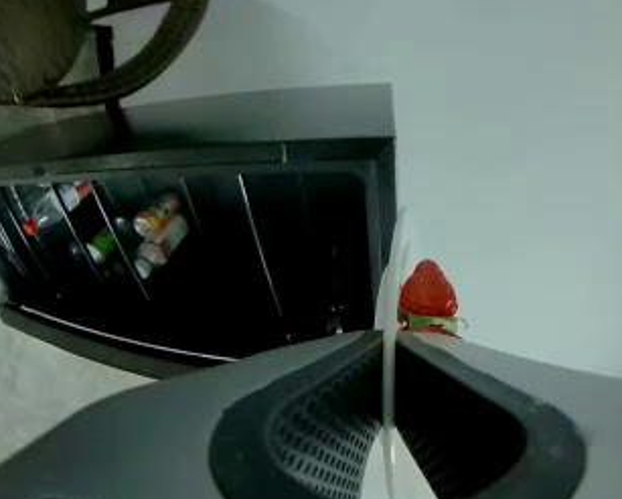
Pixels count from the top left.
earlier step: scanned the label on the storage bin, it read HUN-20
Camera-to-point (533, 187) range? 79.9 cm
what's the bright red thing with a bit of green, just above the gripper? a strawberry
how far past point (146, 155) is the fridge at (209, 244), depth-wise 44.0 cm
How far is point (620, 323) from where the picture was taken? 98.6 cm
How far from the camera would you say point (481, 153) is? 79.4 cm
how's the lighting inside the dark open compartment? very dim, mostly black
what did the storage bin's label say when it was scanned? the bin's label read HUN-20.
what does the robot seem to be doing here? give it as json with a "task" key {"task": "moving a thin white dish with strawberries on it near an open fridge"}
